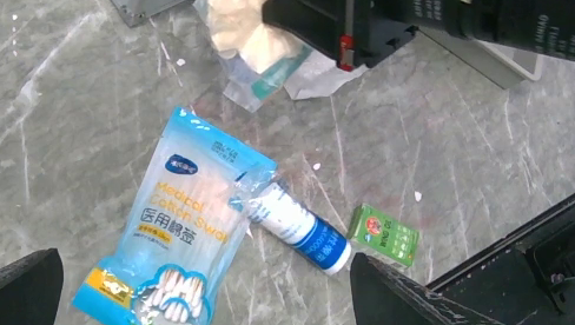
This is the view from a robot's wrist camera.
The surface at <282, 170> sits 16.7 inches from the camera.
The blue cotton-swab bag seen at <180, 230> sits 13.8 inches from the camera.
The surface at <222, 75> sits 16.8 inches from the camera.
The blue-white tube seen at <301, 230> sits 15.0 inches from the camera.
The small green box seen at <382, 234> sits 16.8 inches from the camera.
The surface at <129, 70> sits 15.3 inches from the camera.
